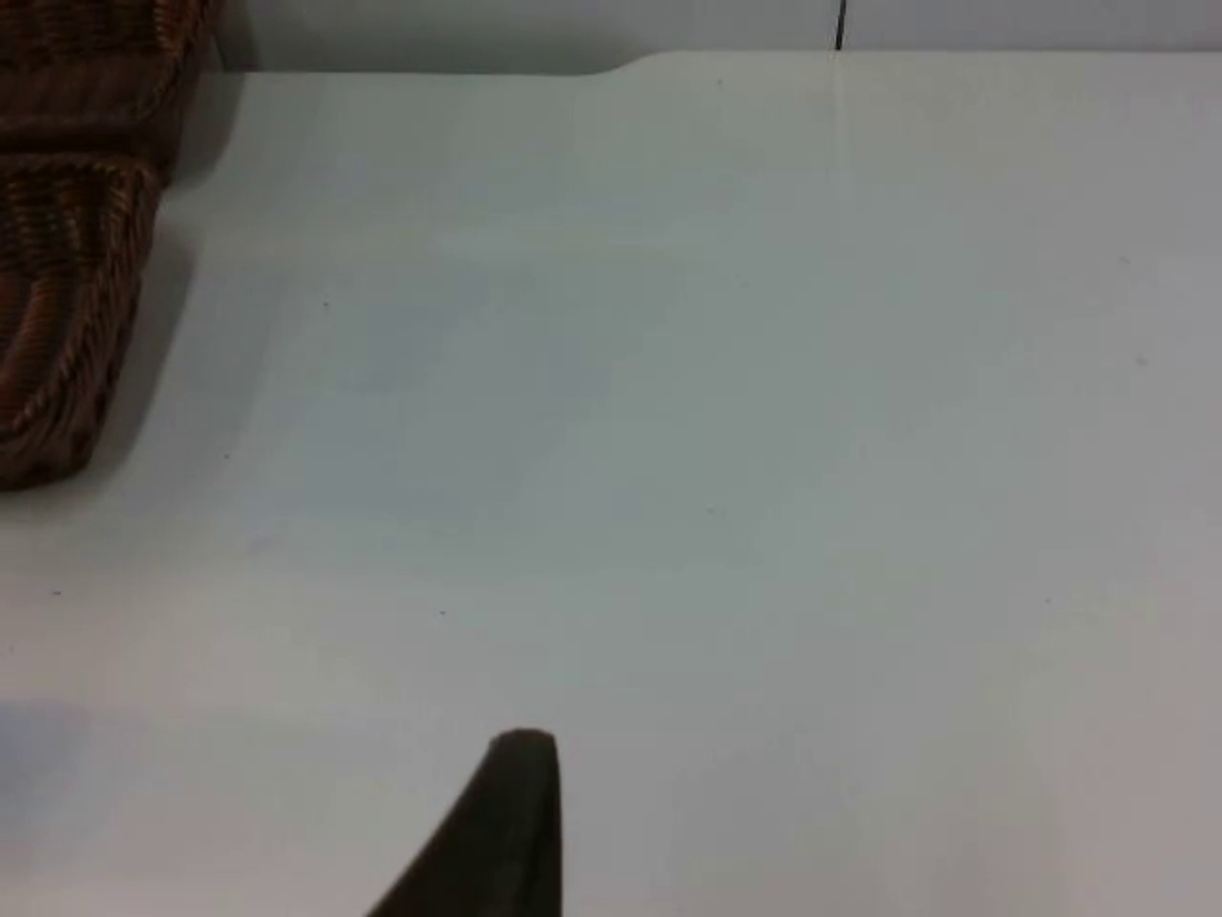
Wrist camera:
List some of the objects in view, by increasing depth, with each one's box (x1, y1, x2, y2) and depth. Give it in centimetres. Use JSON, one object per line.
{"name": "brown wicker basket", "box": [0, 153, 160, 489], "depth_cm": 58.2}
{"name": "brown wicker basket", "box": [0, 0, 221, 176], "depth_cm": 71.0}

